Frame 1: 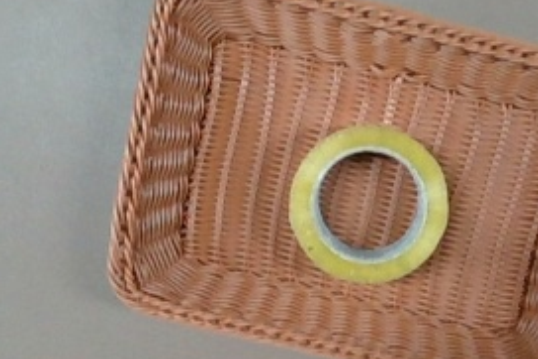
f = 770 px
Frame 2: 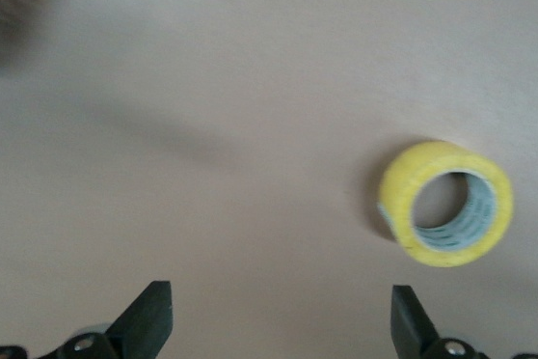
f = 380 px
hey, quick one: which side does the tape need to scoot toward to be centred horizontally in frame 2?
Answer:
left
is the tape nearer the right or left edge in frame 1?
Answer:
right
